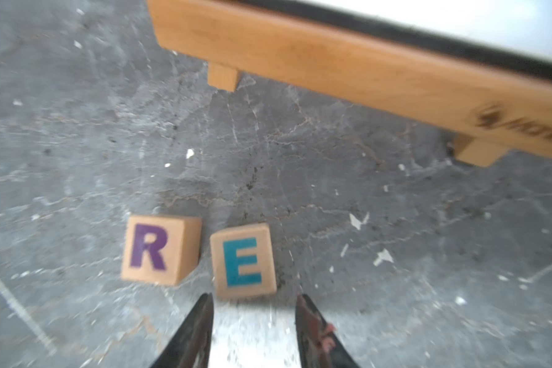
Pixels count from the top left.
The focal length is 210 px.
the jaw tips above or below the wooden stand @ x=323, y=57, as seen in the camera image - below
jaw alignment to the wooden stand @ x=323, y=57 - right: 0.024 m and up: 0.093 m
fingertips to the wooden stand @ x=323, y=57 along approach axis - 0.026 m
